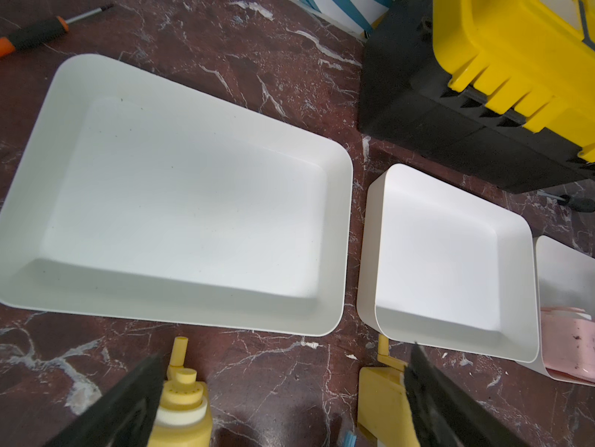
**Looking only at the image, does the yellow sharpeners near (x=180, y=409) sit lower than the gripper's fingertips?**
yes

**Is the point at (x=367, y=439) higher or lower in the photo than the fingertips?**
lower

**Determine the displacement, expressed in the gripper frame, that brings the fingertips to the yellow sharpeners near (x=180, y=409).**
6.2 cm left / 7.6 cm down / 2.5 cm forward

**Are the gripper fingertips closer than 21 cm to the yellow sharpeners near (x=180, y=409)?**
yes

